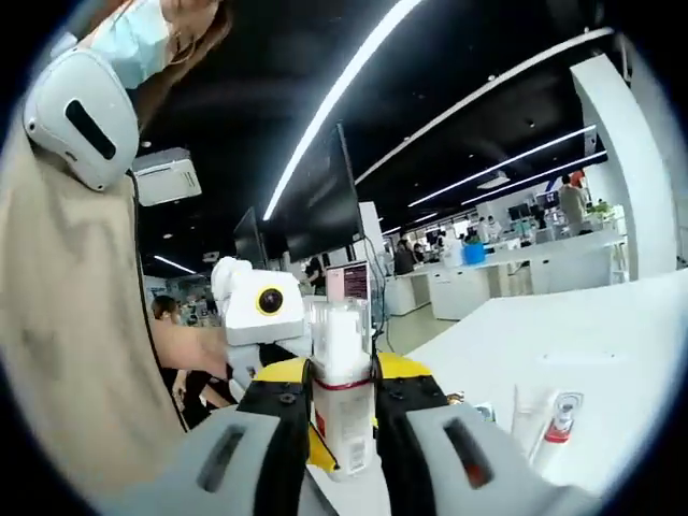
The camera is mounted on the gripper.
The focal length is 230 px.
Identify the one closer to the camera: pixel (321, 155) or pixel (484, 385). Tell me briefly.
Pixel (484, 385) is nearer the lens.
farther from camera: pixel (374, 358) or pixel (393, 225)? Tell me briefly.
Pixel (393, 225) lies farther out.
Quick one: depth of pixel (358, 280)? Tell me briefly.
Its depth is about 78.5 centimetres.
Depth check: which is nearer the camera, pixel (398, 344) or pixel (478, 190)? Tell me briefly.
Going with pixel (398, 344).
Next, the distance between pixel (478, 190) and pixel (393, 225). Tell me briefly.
That's roughly 246.4 centimetres.
